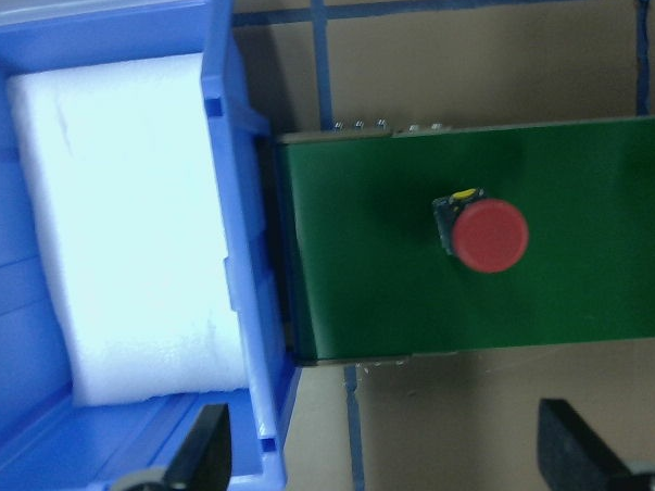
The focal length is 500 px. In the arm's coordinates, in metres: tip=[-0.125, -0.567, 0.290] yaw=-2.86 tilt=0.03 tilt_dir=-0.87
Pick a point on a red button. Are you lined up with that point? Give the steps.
Red button: pixel (491, 229)
Going straight down, the gripper lands at: (364, 290)
Error right in the image: about 0.072 m
Error up in the image: about 0.046 m
Image right, in the arm's axes = (cos(yaw), sin(yaw)) = (cos(-2.86), sin(-2.86)) = (-0.961, -0.278)
Image up, in the arm's axes = (-sin(yaw), cos(yaw)) = (0.278, -0.961)
Move = error right * image right + error up * image up = 0.072 * (-0.961, -0.278) + 0.046 * (0.278, -0.961) = (-0.056, -0.064) m
New position = tip + move = (-0.125, -0.567) + (-0.056, -0.064) = (-0.181, -0.631) m
Distance to move = sqrt((-0.056)^2 + (-0.064)^2) = 0.085 m
Lined up (within 0.02 m)? 0.085 >= 0.02, so no
